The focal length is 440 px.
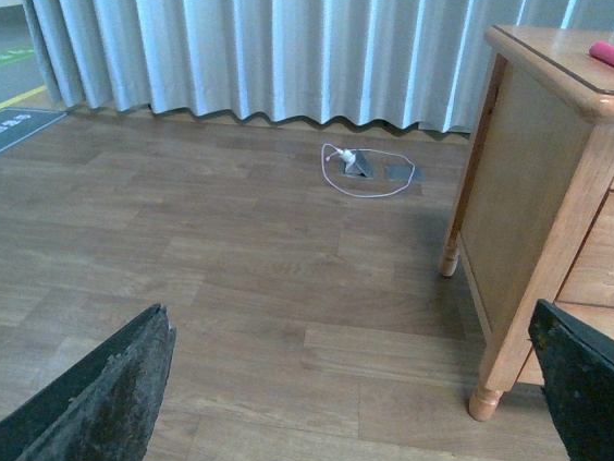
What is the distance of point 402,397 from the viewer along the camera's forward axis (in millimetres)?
731

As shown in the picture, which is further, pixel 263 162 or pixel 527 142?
pixel 263 162

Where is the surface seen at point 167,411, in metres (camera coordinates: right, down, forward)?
(-0.226, 0.292, 0.694)

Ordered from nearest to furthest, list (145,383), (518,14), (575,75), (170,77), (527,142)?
1. (145,383)
2. (575,75)
3. (527,142)
4. (518,14)
5. (170,77)

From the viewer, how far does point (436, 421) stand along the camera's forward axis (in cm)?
69.2

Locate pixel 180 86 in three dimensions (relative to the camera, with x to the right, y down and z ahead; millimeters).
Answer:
(-535, -606, 1828)

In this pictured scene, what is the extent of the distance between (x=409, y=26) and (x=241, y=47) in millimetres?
630

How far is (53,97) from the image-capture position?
190.5cm

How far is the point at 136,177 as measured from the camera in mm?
1406

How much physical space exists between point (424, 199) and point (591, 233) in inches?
34.00

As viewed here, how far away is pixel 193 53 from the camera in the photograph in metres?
1.683

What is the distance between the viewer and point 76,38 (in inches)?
67.02

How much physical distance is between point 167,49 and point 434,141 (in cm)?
113.1

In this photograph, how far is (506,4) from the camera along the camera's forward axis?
150.9 centimetres

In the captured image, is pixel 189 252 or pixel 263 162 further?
pixel 263 162

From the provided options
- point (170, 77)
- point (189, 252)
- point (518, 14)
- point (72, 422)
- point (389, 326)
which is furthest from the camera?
point (170, 77)

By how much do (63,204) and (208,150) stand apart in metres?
0.536

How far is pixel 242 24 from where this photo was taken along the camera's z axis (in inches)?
63.48

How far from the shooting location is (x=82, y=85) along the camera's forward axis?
6.165ft

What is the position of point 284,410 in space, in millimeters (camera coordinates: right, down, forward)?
(-36, 293, 703)

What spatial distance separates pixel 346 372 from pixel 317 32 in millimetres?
1281

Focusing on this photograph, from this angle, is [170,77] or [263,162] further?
[170,77]

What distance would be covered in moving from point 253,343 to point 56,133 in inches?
55.35
